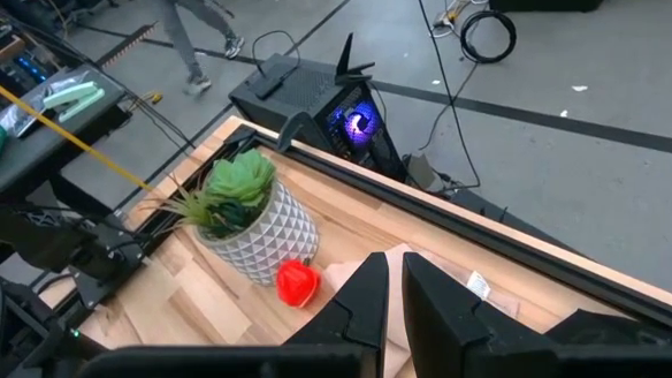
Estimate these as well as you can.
The separation between the fingertips and the potted plant measures 0.389 m.
